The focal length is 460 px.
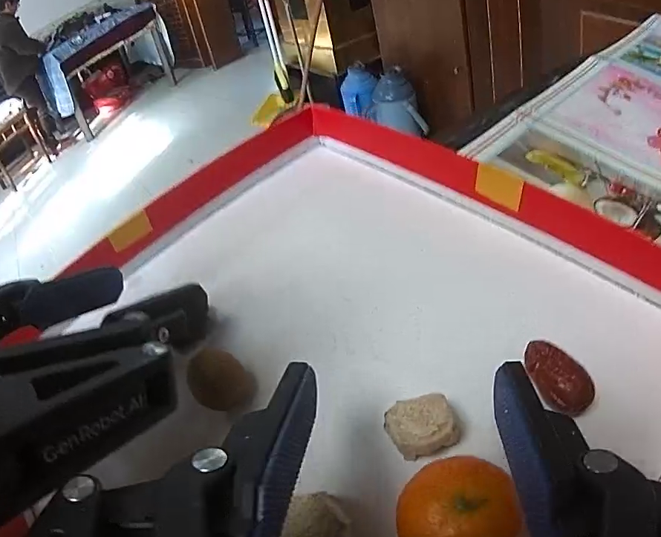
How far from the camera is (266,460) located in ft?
0.265

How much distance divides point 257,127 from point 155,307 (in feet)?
7.277

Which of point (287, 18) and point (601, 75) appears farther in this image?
point (287, 18)

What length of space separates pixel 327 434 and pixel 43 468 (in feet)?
0.323

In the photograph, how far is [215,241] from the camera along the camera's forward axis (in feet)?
0.789

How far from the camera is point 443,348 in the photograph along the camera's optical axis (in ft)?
0.549

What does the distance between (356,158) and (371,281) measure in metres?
0.095

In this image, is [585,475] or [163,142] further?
[163,142]

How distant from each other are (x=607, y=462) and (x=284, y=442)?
0.209 feet

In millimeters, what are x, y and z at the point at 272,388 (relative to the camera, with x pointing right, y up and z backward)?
(-23, -46, -171)

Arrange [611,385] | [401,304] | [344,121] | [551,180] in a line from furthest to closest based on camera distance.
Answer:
1. [344,121]
2. [551,180]
3. [401,304]
4. [611,385]

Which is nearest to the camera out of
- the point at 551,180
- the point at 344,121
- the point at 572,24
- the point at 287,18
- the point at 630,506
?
the point at 630,506

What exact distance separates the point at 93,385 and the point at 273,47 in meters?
2.311

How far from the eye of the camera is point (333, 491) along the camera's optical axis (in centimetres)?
13.8

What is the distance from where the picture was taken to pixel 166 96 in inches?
123.15

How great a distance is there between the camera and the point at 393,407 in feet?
0.462

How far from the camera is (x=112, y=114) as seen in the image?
3.248 m

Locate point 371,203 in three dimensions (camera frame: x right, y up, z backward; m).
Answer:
(0.021, 0.034, -0.234)

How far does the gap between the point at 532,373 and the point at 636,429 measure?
0.044 meters

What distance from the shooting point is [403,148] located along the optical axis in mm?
233

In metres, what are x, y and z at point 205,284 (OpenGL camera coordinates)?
(-0.062, -0.008, -0.219)

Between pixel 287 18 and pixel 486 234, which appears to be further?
pixel 287 18

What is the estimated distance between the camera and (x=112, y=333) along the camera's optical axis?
0.399 ft
